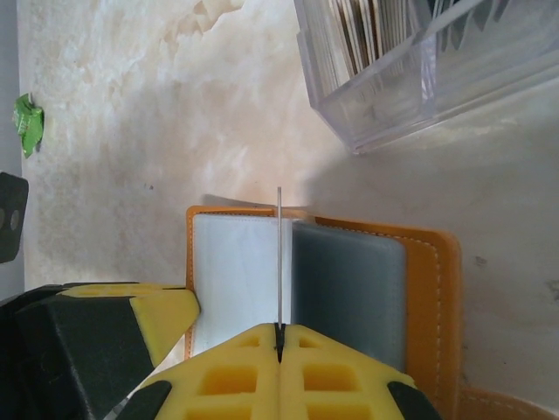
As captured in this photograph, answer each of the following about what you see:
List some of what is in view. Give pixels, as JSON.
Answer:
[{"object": "clear plastic box", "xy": [419, 61]}]

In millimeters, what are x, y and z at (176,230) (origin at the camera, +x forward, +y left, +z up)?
(226, 68, -11)

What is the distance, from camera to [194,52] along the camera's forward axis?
208 millimetres

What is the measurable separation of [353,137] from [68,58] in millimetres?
379

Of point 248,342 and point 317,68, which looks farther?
point 317,68

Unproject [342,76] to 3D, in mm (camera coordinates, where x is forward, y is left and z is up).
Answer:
(135, -25, 54)

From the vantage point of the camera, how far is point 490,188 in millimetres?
103

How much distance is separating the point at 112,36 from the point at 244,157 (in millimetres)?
207

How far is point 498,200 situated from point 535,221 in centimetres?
1.1

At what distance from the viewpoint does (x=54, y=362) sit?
0.143 metres

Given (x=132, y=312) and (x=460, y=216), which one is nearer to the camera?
(x=460, y=216)

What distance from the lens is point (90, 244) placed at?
33.8 centimetres

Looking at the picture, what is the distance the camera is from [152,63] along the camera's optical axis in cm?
24.4

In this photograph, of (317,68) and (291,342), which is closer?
(291,342)

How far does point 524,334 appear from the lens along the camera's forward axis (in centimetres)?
9.8

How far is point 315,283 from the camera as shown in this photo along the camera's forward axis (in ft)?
0.422

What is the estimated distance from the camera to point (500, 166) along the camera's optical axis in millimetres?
101
